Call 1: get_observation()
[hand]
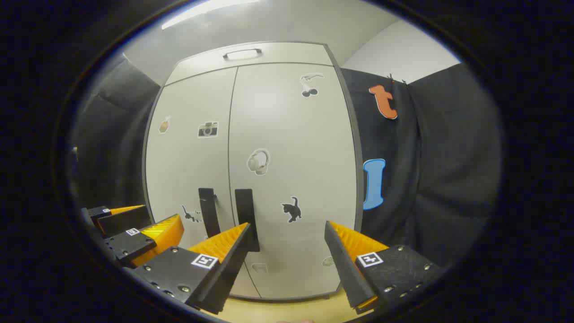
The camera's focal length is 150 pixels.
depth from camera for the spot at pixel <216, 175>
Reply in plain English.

Close to 8.6 in.

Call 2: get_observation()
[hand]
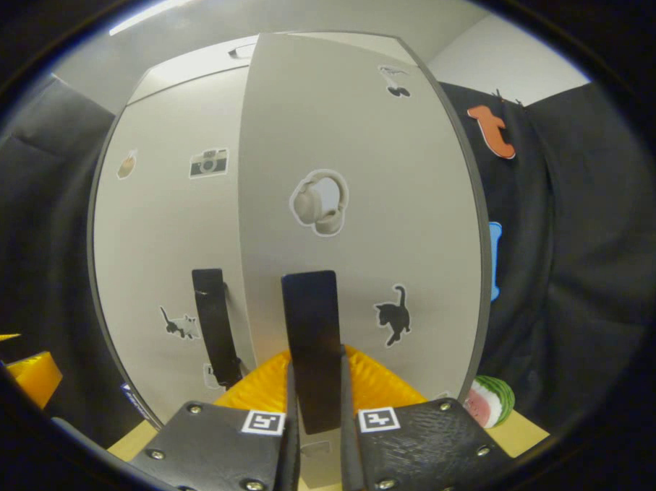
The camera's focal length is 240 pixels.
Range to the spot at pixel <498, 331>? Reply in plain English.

Close to 21.1 in.

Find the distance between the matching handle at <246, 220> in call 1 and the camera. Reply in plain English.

Close to 8.2 in.

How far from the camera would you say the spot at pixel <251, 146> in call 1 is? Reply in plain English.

It's 8.9 in away.

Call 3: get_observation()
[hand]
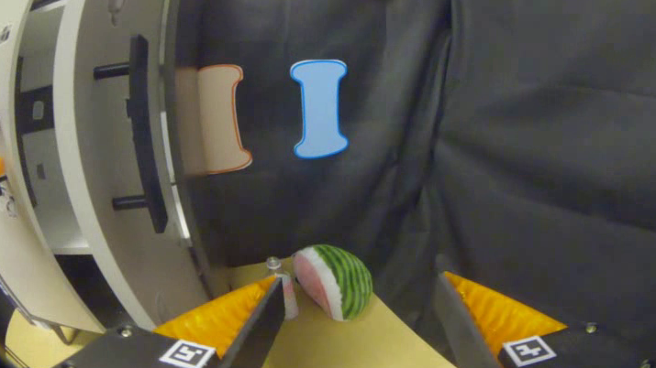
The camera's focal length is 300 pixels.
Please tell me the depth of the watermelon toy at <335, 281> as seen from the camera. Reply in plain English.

Looks like 22.0 in.

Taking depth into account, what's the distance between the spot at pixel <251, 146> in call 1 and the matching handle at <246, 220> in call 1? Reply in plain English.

About 5.4 in apart.

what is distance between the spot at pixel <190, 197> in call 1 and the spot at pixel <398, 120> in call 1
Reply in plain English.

I'd say 36.0 in.

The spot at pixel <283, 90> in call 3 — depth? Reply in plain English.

Depth: 24.9 in.

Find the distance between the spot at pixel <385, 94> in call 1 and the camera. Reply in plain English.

I'd say 22.0 in.

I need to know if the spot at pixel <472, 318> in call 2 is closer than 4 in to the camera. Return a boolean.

False

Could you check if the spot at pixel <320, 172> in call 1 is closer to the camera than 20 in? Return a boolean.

True

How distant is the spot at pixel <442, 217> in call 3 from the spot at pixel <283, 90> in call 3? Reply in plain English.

I get 24.1 in.

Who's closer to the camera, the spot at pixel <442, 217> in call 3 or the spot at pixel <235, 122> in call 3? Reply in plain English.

It looks like the spot at pixel <235, 122> in call 3 is nearer.

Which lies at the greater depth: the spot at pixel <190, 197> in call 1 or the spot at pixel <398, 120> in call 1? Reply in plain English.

My answer is the spot at pixel <398, 120> in call 1.

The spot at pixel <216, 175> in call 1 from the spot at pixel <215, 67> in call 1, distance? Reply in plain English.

About 11.2 in.

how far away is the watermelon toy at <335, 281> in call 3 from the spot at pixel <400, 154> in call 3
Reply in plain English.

I get 17.0 in.

